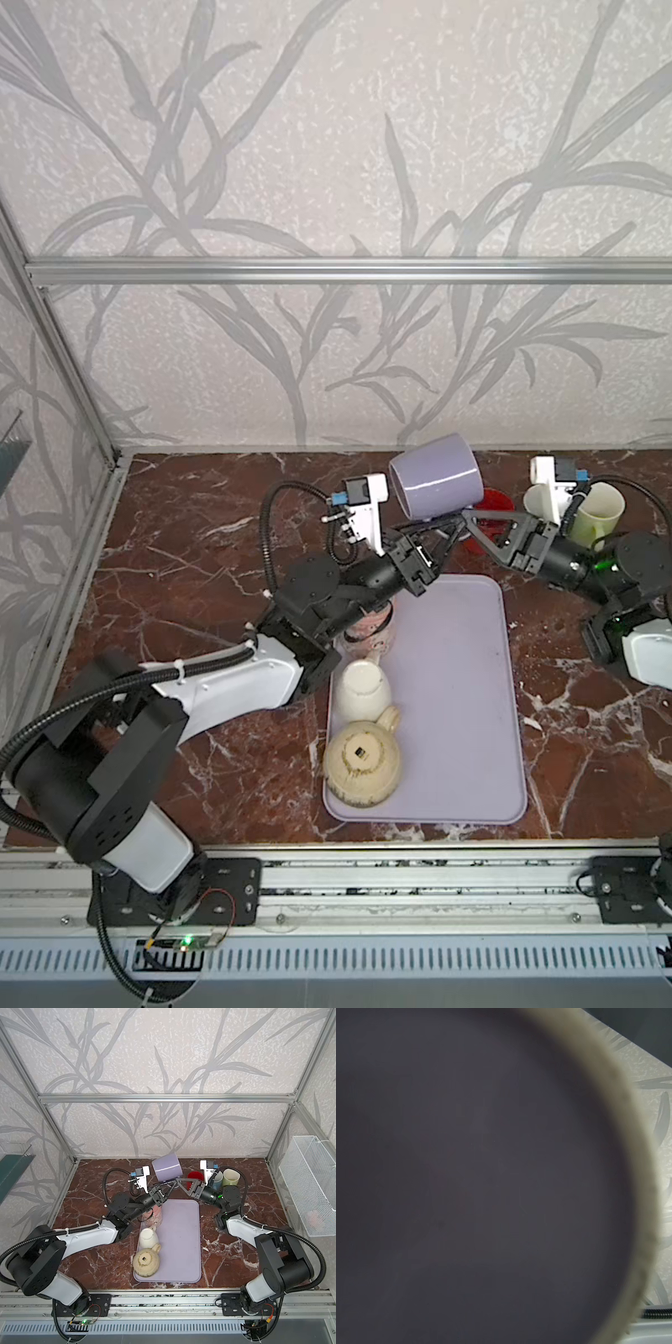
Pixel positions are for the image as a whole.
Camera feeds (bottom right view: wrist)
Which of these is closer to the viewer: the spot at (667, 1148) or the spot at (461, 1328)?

the spot at (461, 1328)

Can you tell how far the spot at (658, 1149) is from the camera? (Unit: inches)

24.1 inches

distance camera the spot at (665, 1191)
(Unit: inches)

23.4 inches

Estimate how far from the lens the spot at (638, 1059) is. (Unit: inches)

25.7 inches

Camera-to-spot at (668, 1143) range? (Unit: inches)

23.9 inches

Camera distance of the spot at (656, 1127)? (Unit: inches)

24.4 inches

